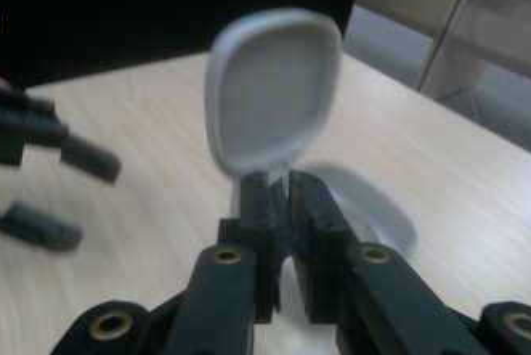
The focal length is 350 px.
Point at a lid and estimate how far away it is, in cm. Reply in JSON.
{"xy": [276, 50], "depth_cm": 15.2}
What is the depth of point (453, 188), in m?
0.345
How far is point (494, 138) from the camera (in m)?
0.416
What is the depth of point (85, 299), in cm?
23.6
